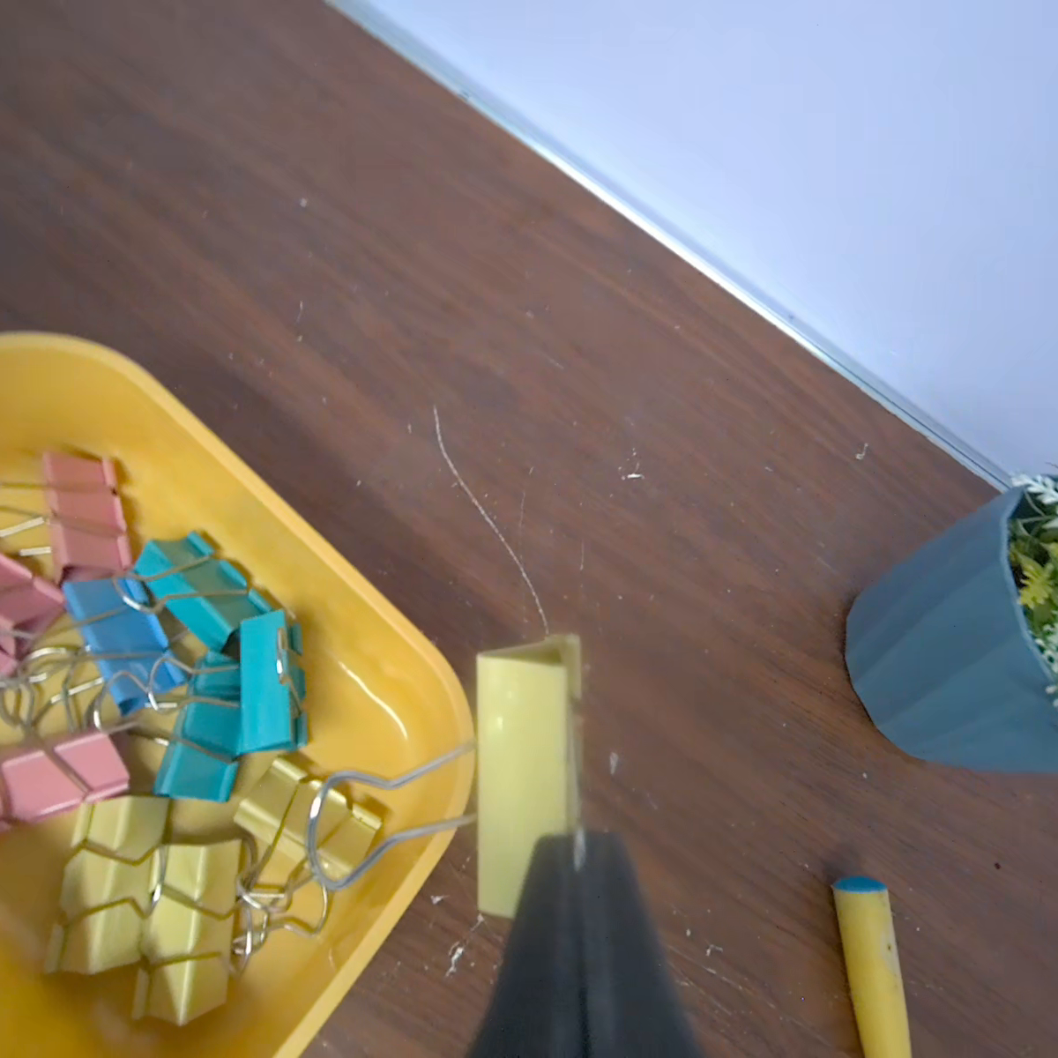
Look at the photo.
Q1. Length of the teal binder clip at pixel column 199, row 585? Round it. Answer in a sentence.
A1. Physically, the teal binder clip at pixel column 199, row 585 is about 6 cm in length.

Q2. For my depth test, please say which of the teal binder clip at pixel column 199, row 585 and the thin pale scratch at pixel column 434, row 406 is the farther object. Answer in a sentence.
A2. Of the teal binder clip at pixel column 199, row 585 and the thin pale scratch at pixel column 434, row 406, the one farther from the camera is the thin pale scratch.

